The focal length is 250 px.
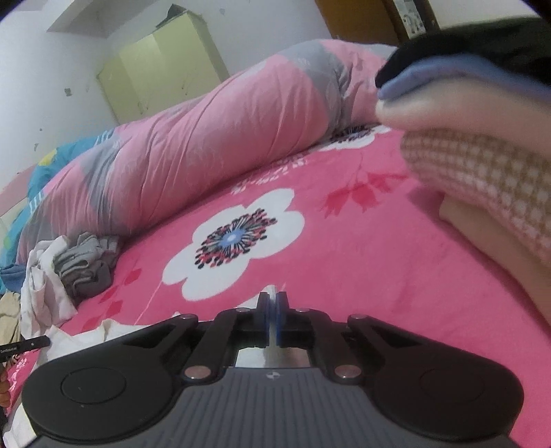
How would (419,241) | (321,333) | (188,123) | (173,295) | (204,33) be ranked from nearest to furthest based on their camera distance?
(321,333) → (419,241) → (173,295) → (188,123) → (204,33)

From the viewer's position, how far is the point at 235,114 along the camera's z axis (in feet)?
1.625

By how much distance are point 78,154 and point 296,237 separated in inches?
35.26

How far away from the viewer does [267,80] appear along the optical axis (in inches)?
19.44

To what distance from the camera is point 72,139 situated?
1.366m

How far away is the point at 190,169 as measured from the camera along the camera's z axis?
521mm

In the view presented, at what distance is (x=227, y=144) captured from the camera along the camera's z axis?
20.27 inches

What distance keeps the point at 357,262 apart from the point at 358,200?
125mm

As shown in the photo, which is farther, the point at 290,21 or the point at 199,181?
the point at 290,21

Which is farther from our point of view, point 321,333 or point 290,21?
point 290,21

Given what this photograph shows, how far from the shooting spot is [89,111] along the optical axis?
60.60 inches

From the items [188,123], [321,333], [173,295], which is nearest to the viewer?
[321,333]

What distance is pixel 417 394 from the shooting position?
0.143 ft

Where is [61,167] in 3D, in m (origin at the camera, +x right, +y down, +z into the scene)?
(-0.771, -0.250, 0.668)

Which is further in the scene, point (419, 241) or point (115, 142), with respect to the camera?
point (115, 142)

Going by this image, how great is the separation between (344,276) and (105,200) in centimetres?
54.8

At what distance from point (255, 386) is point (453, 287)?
18.9cm

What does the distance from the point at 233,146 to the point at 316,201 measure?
24.9cm

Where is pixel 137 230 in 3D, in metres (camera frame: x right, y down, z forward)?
(-0.345, -0.017, 0.587)

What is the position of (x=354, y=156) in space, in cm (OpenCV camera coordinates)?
(15.5, -15.4, 46.2)

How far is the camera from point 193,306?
0.289m

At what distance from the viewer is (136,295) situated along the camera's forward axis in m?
0.376

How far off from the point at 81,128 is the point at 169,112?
1643 mm
